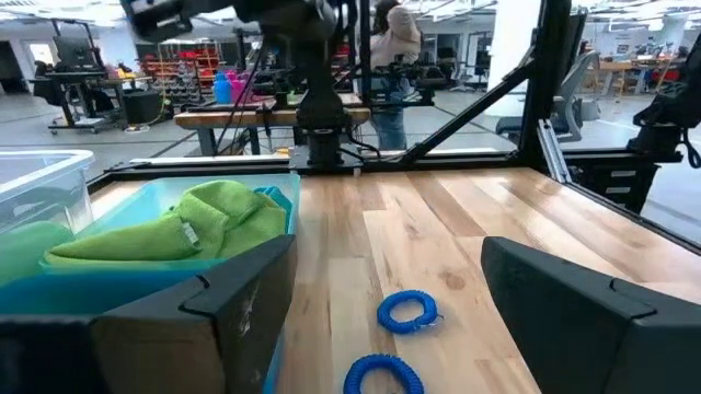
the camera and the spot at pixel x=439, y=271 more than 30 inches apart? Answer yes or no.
No.
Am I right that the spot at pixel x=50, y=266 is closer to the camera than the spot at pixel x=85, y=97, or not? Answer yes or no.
Yes.
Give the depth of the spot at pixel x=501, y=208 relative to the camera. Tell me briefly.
Maybe 20.4 inches.
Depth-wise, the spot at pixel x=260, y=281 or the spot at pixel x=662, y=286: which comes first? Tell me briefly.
The spot at pixel x=260, y=281 is closer.
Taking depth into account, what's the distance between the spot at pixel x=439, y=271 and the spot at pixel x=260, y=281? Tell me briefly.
Roughly 12.5 inches in a straight line.
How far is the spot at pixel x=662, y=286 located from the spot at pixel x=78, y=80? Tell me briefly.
Around 185.9 inches, point to point.
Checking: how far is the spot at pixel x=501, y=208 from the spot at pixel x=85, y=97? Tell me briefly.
Roughly 177.6 inches.
